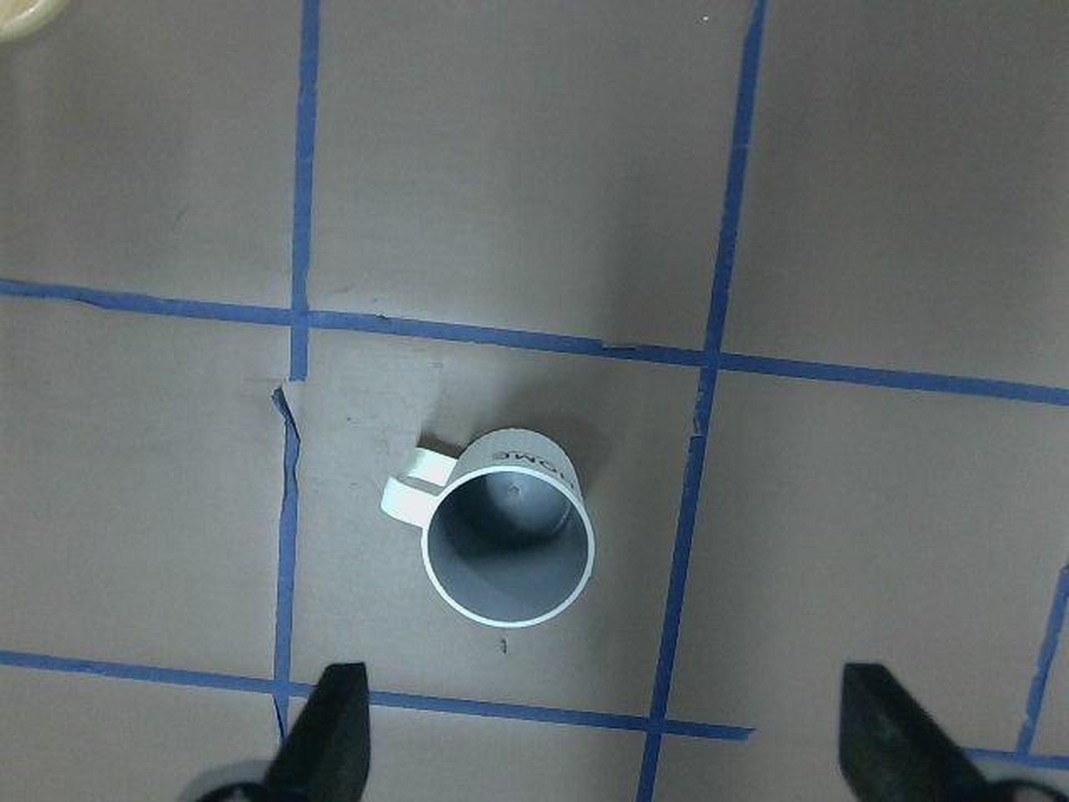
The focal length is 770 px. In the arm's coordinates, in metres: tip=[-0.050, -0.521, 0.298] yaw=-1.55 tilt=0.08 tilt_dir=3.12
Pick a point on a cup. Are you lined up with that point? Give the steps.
Cup: pixel (498, 510)
Where the gripper would land: (561, 404)
Error right in the picture ≈ -0.039 m
Error up in the picture ≈ -0.065 m
Picture right, in the arm's axes = (cos(yaw), sin(yaw)) = (cos(-1.55), sin(-1.55)) = (0.021, -1.000)
Picture up, in the arm's axes = (-sin(yaw), cos(yaw)) = (1.000, 0.021)
Move = error right * picture right + error up * picture up = -0.039 * (0.021, -1.000) + (-0.065) * (1.000, 0.021) = (-0.066, 0.038) m
Target = tip + move = (-0.050, -0.521) + (-0.066, 0.038) = (-0.116, -0.483) m
Length of the move = sqrt((-0.066)^2 + 0.038^2) = 0.076 m
Lined up (within 0.02 m)? 0.076 >= 0.02, so no
